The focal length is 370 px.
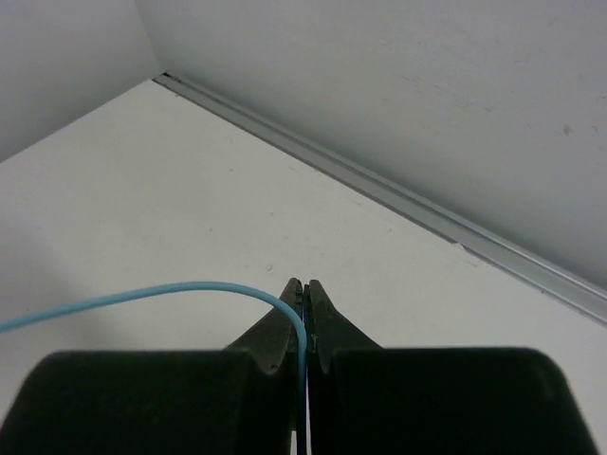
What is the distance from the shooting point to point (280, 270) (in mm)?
435

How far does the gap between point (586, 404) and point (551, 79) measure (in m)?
0.30

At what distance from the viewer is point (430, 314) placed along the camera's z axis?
1.288 feet

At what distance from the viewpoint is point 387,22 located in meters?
0.41

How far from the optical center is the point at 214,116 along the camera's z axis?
61.9 centimetres

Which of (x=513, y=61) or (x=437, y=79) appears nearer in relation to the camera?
(x=513, y=61)

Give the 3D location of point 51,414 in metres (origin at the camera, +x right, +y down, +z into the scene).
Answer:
(-0.021, 0.015, 0.031)

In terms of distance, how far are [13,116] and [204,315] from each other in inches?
21.66

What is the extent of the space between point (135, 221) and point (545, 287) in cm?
50.6

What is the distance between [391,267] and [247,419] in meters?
0.41

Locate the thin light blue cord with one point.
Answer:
(142,294)

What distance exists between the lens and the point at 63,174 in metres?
0.55

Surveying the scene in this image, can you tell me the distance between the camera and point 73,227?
0.49 metres

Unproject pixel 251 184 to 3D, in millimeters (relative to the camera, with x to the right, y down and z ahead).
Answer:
(-79, -64, 521)

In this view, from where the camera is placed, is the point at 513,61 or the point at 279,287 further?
the point at 279,287

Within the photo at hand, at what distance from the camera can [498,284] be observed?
0.41 m

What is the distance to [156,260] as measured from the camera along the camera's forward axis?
1.486ft

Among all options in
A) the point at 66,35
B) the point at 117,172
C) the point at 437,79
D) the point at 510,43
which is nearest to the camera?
the point at 510,43
